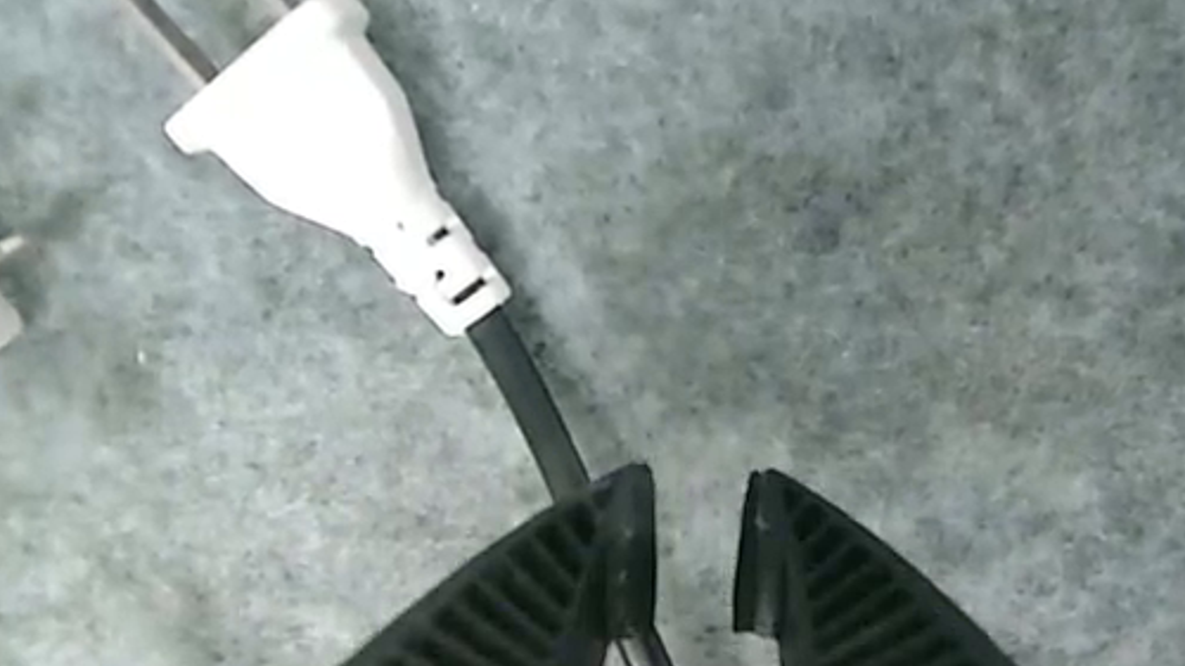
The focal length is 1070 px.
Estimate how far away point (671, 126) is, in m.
0.129
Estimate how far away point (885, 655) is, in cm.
9.6
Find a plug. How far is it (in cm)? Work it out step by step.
Location: (304, 117)
Edges: (268, 199), (373, 47)
Span in the image = sqrt((373 - 268)**2 + (199 - 47)**2) = 185 px
Physical span ~ 2.1 cm
Depth = focal length * physical span / span in the image = 1070 * 2.1 / 185 = 12.1 cm
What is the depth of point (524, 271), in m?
0.133
